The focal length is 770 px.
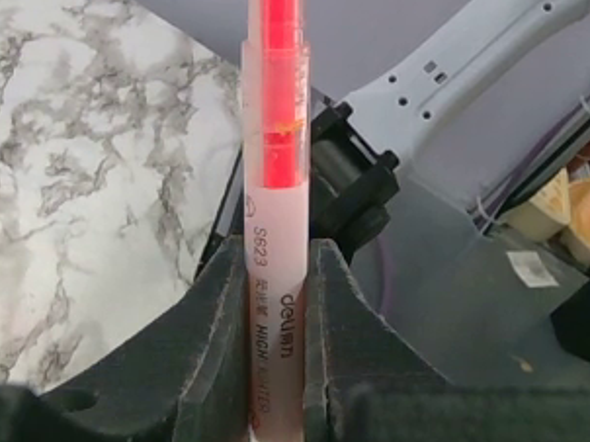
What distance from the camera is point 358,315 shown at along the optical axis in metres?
0.104

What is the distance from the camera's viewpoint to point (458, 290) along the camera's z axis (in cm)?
76.3

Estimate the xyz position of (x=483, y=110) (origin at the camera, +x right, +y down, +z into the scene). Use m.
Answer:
(0.207, -0.122, 0.830)

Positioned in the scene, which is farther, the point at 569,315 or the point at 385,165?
the point at 569,315

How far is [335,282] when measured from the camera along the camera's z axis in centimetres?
11.9

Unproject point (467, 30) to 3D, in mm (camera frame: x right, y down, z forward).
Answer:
(117, -128, 505)

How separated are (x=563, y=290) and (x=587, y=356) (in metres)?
0.108

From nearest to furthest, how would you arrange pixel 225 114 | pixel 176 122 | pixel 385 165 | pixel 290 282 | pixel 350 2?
pixel 290 282 → pixel 385 165 → pixel 176 122 → pixel 225 114 → pixel 350 2

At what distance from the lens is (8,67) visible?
23.46 inches

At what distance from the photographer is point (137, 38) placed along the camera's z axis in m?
0.731

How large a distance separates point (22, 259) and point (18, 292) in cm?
2.6

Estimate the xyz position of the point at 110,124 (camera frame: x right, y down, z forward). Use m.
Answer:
(-0.150, -0.079, 0.623)

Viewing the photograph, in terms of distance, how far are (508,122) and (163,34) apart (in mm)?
384

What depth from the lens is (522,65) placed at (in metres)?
0.795

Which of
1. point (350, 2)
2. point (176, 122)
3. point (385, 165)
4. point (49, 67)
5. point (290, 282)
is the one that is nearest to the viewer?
point (290, 282)

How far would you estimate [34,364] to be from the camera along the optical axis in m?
0.447

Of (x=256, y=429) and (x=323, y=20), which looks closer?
(x=256, y=429)

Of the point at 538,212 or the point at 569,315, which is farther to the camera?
the point at 538,212

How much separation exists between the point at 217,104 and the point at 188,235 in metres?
0.189

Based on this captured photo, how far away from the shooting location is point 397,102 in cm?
51.0

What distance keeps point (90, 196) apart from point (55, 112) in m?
0.084

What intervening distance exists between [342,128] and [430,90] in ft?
0.210

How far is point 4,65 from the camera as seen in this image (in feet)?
1.951
